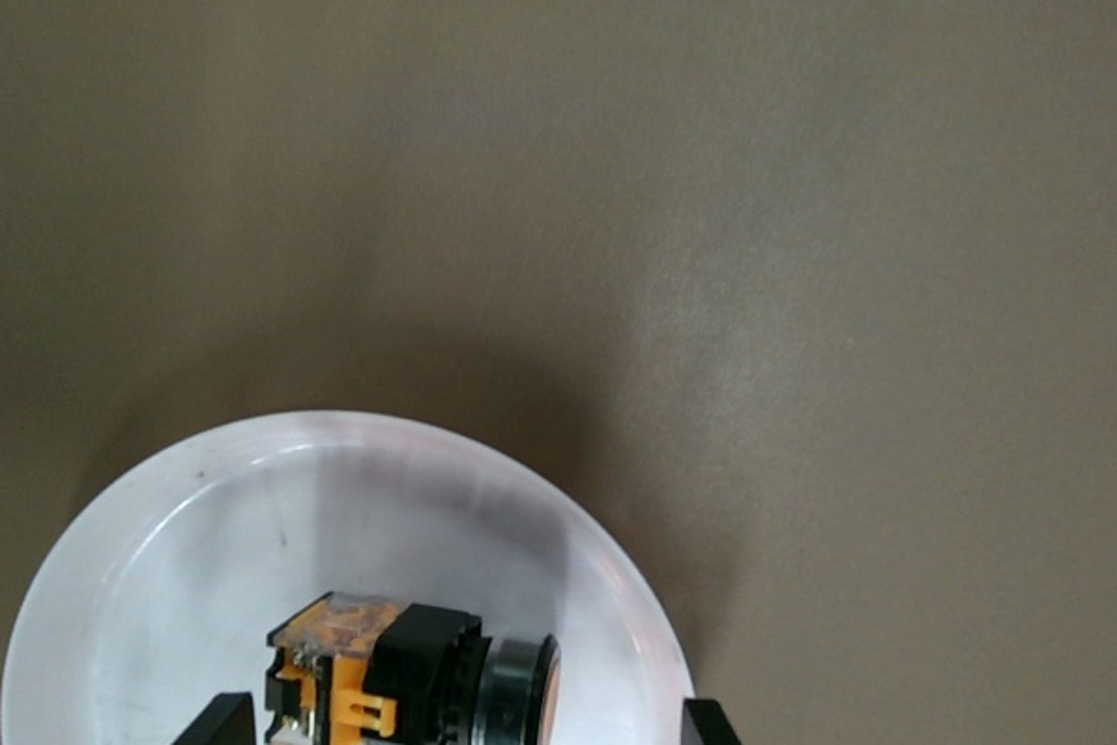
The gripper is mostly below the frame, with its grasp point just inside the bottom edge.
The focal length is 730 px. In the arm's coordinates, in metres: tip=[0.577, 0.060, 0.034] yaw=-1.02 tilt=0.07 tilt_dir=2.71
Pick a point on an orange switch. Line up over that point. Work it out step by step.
Orange switch: at (410, 680)
Where the gripper would land: (476, 709)
Offset right in the picture ≈ -0.015 m
Offset up in the picture ≈ 0.007 m
Picture right, in the arm's axes = (cos(yaw), sin(yaw)) = (cos(-1.02), sin(-1.02)) = (0.523, -0.852)
Picture up, in the arm's axes = (-sin(yaw), cos(yaw)) = (0.852, 0.523)
Move = offset right * picture right + offset up * picture up = -0.015 * (0.523, -0.852) + 0.007 * (0.852, 0.523) = (-0.002, 0.016) m
Goal = tip + move = (0.577, 0.060) + (-0.002, 0.016) = (0.575, 0.076) m
Length of the move = sqrt((-0.002)^2 + 0.016^2) = 0.016 m
Lined up already (within 0.02 m)? 0.016 < 0.02, so yes
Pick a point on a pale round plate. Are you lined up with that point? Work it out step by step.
Pale round plate: at (145, 562)
Where the gripper would land: (476, 709)
Offset right in the picture ≈ -0.095 m
Offset up in the picture ≈ 0.024 m
Picture right, in the arm's axes = (cos(yaw), sin(yaw)) = (cos(-1.02), sin(-1.02)) = (0.523, -0.852)
Picture up, in the arm's axes = (-sin(yaw), cos(yaw)) = (0.852, 0.523)
Move = offset right * picture right + offset up * picture up = -0.095 * (0.523, -0.852) + 0.024 * (0.852, 0.523) = (-0.029, 0.093) m
Goal = tip + move = (0.577, 0.060) + (-0.029, 0.093) = (0.548, 0.153) m
Length of the move = sqrt((-0.029)^2 + 0.093^2) = 0.097 m
Lined up (within 0.02 m)? 0.097 >= 0.02, so no
